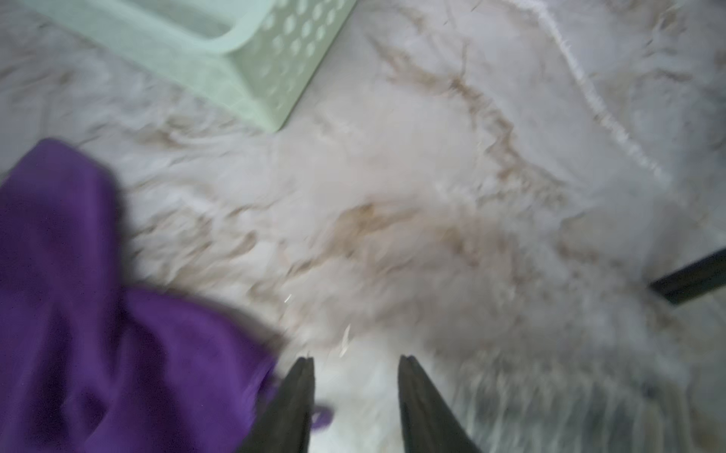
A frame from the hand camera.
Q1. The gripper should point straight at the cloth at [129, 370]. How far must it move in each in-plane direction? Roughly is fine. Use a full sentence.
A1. In its own frame, the gripper should go toward the cloth by 0.14 m to the left and 0.06 m down.

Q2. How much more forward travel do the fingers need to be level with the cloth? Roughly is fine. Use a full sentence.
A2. For the fingertips to be even with the cloth, the arm must advance 0.04 m.

